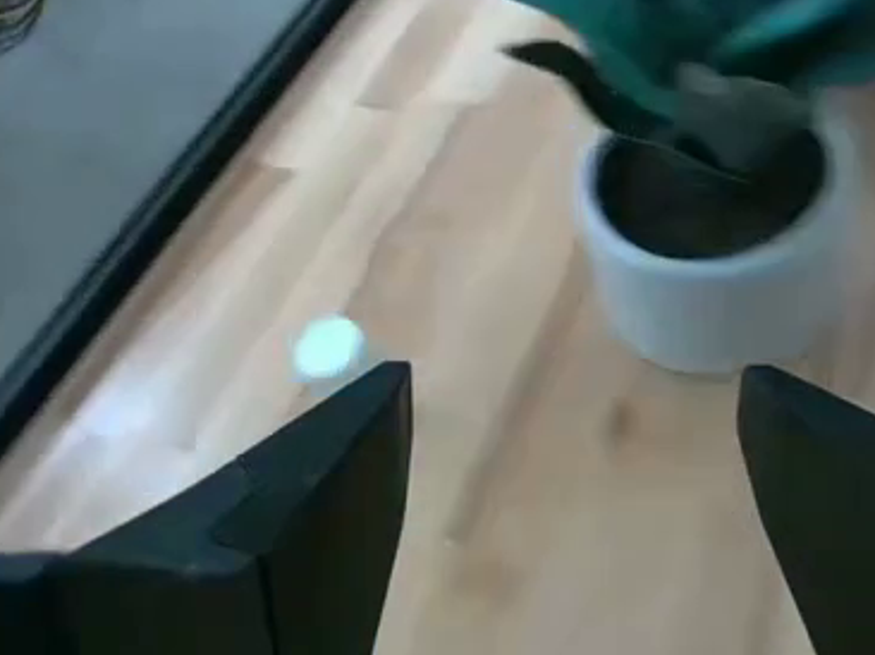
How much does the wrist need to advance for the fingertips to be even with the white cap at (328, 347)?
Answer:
16.3 cm.
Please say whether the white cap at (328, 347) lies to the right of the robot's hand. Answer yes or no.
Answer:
No.
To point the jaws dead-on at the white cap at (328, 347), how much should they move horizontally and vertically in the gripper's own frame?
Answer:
7.8 cm to the left / 7.3 cm down.
